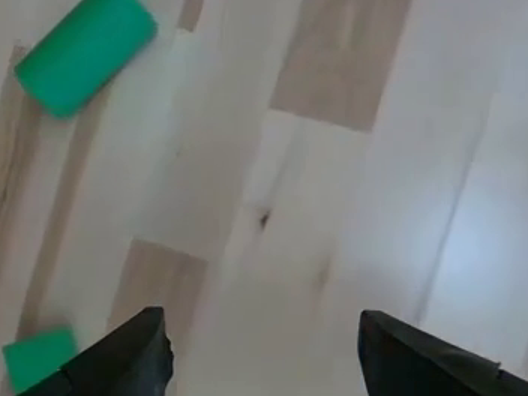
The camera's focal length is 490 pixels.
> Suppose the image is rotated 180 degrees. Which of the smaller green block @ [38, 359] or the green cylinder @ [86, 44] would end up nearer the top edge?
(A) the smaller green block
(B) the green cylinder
A
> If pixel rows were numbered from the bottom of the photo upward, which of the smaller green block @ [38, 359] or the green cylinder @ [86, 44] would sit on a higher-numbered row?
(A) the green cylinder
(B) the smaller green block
A
